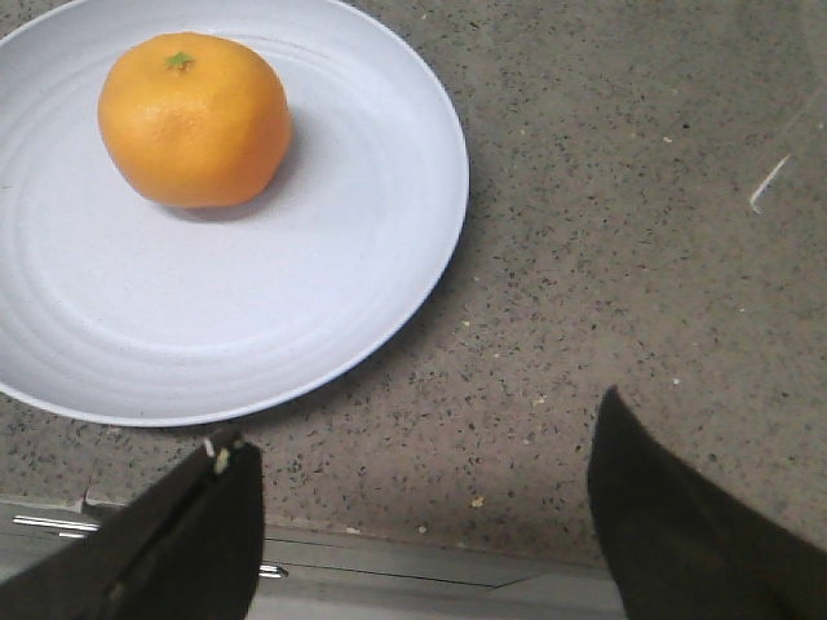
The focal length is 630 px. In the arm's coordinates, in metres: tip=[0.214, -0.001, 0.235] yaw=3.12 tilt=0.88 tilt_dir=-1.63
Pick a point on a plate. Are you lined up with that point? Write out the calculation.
Plate: pixel (150, 315)
Going straight down, the gripper lands at: (408, 564)
Gap right in the picture ≈ -0.105 m
Gap up in the picture ≈ 0.094 m
Picture right, in the arm's axes = (cos(yaw), sin(yaw)) = (cos(3.12), sin(3.12)) = (-1.000, 0.022)
Picture up, in the arm's axes = (-sin(yaw), cos(yaw)) = (-0.022, -1.000)
Move = gap right × picture right + gap up × picture up = -0.105 × (-1.000, 0.022) + 0.094 × (-0.022, -1.000) = (0.103, -0.096) m
Goal = tip + move = (0.214, -0.001) + (0.103, -0.096) = (0.317, -0.097) m
Distance to move = √(0.103² + (-0.096)²) = 0.141 m
Lined up (within 0.02 m)? 0.141 ≥ 0.02, so no
